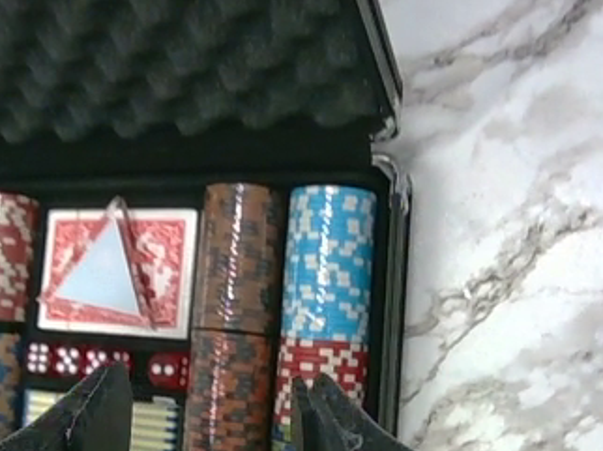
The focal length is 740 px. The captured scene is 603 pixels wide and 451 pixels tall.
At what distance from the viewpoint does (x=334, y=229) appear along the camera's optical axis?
32.3 cm

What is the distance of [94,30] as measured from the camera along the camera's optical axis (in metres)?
0.300

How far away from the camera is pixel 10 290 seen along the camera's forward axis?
1.249 ft

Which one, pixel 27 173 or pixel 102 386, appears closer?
pixel 102 386

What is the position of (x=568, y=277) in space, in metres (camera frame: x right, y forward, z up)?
(0.118, 0.334, -0.024)

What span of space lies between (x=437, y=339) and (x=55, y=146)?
21.9cm

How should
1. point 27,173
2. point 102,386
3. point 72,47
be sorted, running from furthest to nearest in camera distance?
point 27,173 → point 72,47 → point 102,386

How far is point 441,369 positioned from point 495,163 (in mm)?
99

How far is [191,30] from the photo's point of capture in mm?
293

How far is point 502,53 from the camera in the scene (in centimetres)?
36.5

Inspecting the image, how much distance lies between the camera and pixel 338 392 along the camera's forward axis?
13.0 cm

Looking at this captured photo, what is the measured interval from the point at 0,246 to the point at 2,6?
0.453 feet

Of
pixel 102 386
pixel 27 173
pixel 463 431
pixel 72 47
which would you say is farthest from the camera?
pixel 27 173

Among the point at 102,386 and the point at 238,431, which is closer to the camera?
the point at 102,386

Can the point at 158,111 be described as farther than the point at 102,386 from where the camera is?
Yes

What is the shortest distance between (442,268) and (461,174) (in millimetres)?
45

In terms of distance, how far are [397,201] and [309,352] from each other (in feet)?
0.255

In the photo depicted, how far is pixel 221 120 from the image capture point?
1.150ft

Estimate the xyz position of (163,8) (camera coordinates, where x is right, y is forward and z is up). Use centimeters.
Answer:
(-5.2, 28.2, 8.1)

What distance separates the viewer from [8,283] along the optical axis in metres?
0.380

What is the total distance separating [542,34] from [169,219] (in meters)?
0.199

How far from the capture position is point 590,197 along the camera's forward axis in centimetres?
33.9

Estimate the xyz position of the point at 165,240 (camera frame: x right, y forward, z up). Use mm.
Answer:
(-69, 371, -8)
